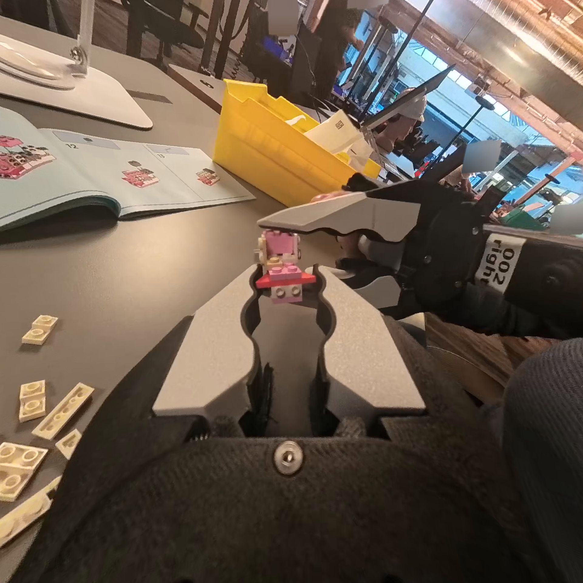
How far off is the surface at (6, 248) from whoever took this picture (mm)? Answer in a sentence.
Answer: Seen from the camera, the surface at (6, 248) lies at a depth of 153 millimeters.
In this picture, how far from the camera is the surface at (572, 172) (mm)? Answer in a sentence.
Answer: Relative to the camera, the surface at (572, 172) sits at a depth of 4818 millimeters.
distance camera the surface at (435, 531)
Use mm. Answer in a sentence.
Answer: The camera's distance to the surface at (435, 531) comes out to 41 millimeters.
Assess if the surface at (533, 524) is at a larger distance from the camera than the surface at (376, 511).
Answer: yes
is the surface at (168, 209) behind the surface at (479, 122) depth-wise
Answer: no
